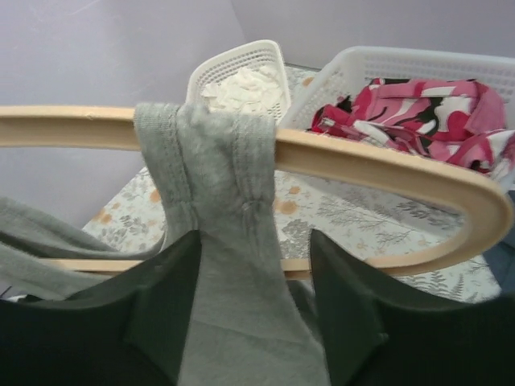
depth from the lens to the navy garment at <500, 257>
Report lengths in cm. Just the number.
41.5
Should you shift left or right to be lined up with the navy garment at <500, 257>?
right
